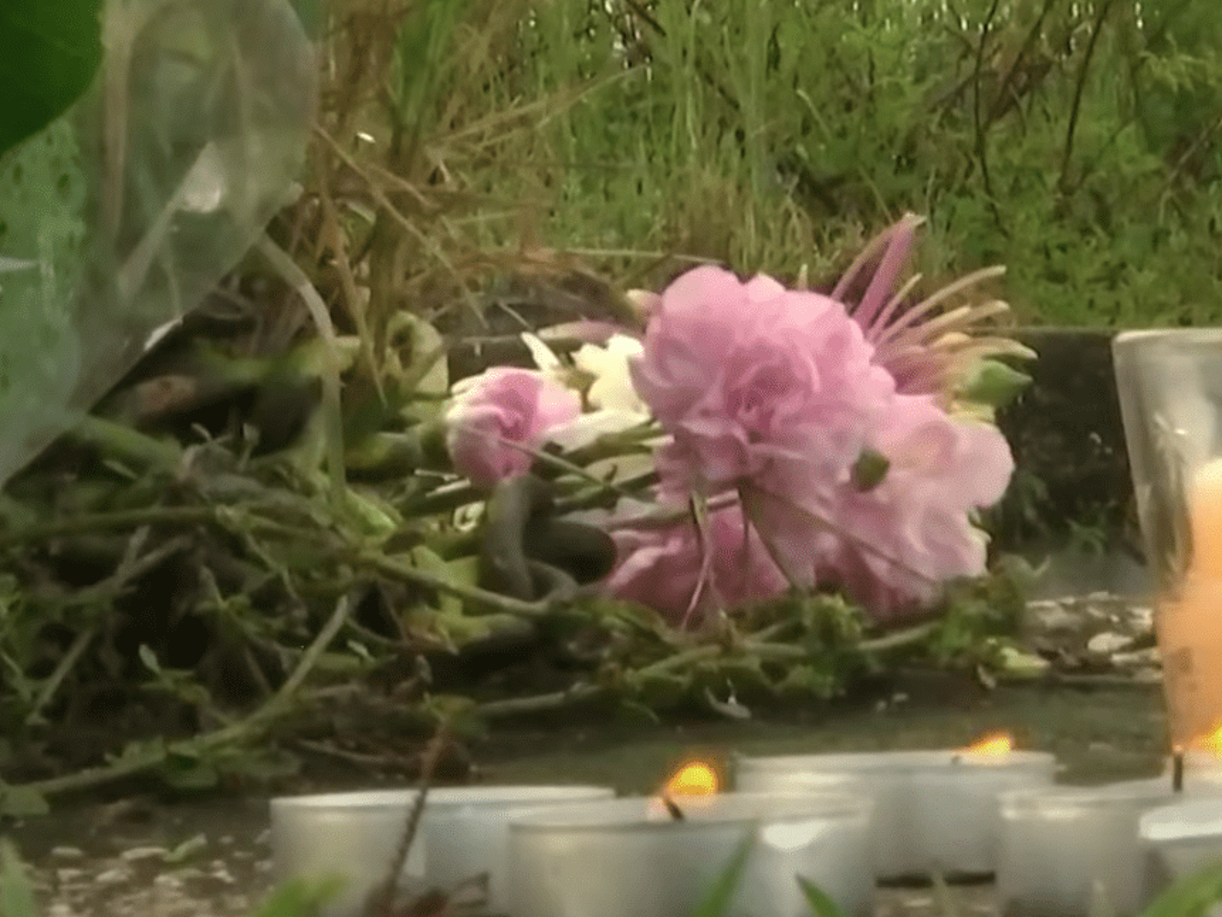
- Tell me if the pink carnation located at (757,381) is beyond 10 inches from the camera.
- Yes
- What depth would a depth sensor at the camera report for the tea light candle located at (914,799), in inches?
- Roughly 20.4 inches
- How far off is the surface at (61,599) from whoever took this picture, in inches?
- Roughly 24.6 inches
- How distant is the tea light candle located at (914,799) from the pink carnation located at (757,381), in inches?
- Roughly 6.9 inches
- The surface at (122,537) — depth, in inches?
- Roughly 25.2 inches
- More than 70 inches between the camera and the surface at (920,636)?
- No
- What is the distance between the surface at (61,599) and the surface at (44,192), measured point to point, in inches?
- Roughly 5.6 inches
